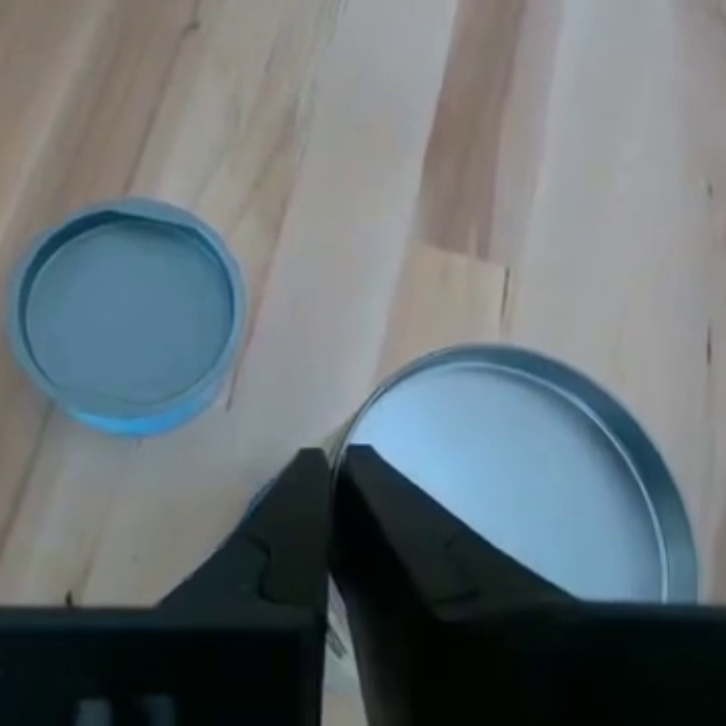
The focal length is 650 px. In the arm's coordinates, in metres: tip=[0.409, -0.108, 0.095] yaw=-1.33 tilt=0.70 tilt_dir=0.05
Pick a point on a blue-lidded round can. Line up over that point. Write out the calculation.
Blue-lidded round can: pixel (126, 315)
Spot straight below the gripper: (254, 533)
Error right in the picture ≈ -0.042 m
Error up in the picture ≈ 0.058 m
Picture right, in the arm's axes = (cos(yaw), sin(yaw)) = (cos(-1.33), sin(-1.33)) = (0.238, -0.971)
Picture up, in the arm's axes = (-sin(yaw), cos(yaw)) = (0.971, 0.238)
Move = error right · picture right + error up · picture up = -0.042 · (0.238, -0.971) + 0.058 · (0.971, 0.238) = (0.046, 0.055) m
Target = tip + move = (0.409, -0.108) + (0.046, 0.055) = (0.455, -0.053) m
Length of the move = √(0.046² + 0.055²) = 0.072 m
Lined up before moving (within 0.02 m)? 0.072 ≥ 0.02, so no
